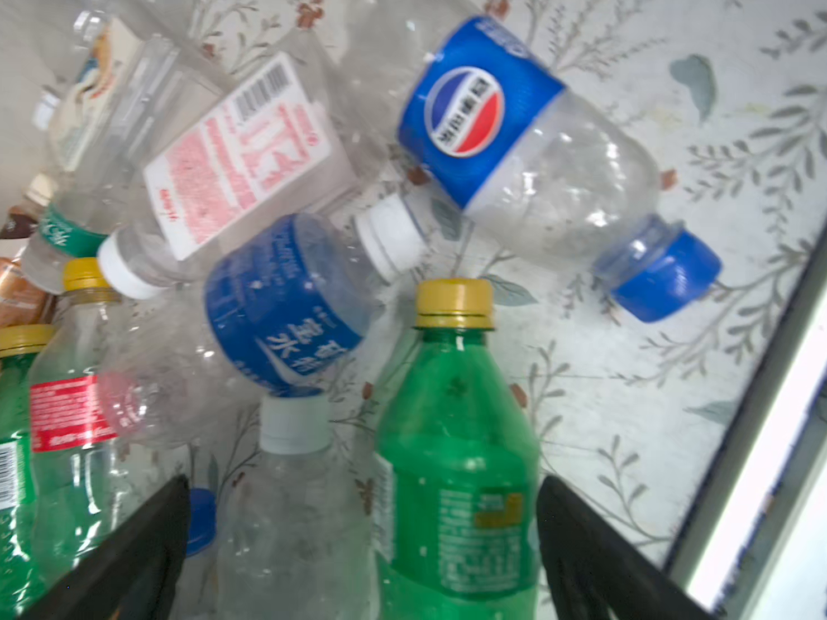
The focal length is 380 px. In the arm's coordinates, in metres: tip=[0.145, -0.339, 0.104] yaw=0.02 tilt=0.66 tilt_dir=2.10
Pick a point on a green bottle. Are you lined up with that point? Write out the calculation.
Green bottle: pixel (457, 459)
Going straight down, the gripper lands at: (396, 455)
Offset right in the image ≈ 0.020 m
Offset up in the image ≈ 0.002 m
Image right, in the arm's axes = (cos(yaw), sin(yaw)) = (cos(0.02), sin(0.02)) = (1.000, 0.020)
Image up, in the arm's axes = (-sin(yaw), cos(yaw)) = (-0.020, 1.000)
Move = offset right * image right + offset up * image up = 0.020 * (1.000, 0.020) + 0.002 * (-0.020, 1.000) = (0.020, 0.002) m
Goal = tip + move = (0.145, -0.339) + (0.020, 0.002) = (0.165, -0.337) m
Distance to move = sqrt(0.020^2 + 0.002^2) = 0.02010 m
Lined up (within 0.02 m)? 0.02010 >= 0.02, so no
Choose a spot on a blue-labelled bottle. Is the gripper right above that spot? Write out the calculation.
Blue-labelled bottle: pixel (521, 147)
Going straight down, the gripper lands at: (396, 455)
Offset right in the image ≈ 0.044 m
Offset up in the image ≈ 0.096 m
Image right, in the arm's axes = (cos(yaw), sin(yaw)) = (cos(0.02), sin(0.02)) = (1.000, 0.020)
Image up, in the arm's axes = (-sin(yaw), cos(yaw)) = (-0.020, 1.000)
Move = offset right * image right + offset up * image up = 0.044 * (1.000, 0.020) + 0.096 * (-0.020, 1.000) = (0.042, 0.097) m
Goal = tip + move = (0.145, -0.339) + (0.042, 0.097) = (0.187, -0.242) m
Distance to move = sqrt(0.042^2 + 0.097^2) = 0.106 m
Lined up (within 0.02 m)? 0.106 >= 0.02, so no
